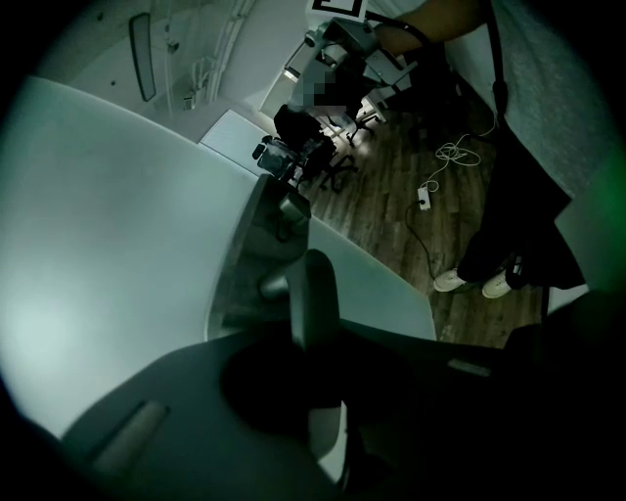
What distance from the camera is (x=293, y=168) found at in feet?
8.02

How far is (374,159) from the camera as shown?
5.006 feet

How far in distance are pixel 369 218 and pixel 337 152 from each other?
1680 mm

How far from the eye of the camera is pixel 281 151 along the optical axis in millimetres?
2353

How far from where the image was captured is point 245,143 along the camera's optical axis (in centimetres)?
260.6

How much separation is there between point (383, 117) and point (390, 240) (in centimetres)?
192.8

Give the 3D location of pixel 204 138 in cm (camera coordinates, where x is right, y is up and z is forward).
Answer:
(-218.3, 222.0, 216.7)

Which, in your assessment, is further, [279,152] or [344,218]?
[279,152]

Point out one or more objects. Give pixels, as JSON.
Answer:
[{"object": "lever-shaped door handle", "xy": [311, 291]}]

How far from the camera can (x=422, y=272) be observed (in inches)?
32.10

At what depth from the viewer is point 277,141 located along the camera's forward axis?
7.190 ft

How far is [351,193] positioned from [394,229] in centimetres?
75.6

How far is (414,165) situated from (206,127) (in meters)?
3.78

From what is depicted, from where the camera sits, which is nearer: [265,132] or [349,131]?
[349,131]

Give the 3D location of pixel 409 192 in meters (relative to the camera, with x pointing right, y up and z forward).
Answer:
(0.810, 0.468, 1.065)

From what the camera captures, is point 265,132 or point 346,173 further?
point 265,132

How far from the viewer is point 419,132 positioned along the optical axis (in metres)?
1.13

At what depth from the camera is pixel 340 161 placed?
183.0cm
